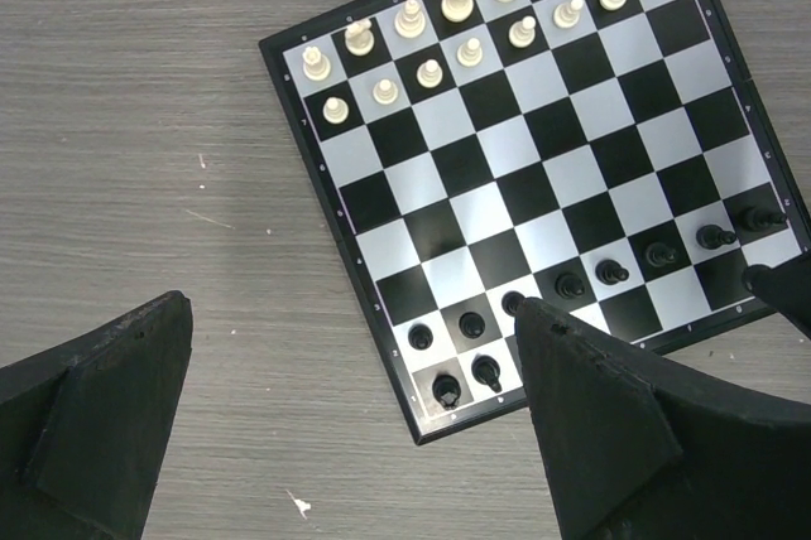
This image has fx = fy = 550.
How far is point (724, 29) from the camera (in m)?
0.34
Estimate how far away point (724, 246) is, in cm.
33.8
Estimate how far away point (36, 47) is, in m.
0.38
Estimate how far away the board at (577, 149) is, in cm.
34.5
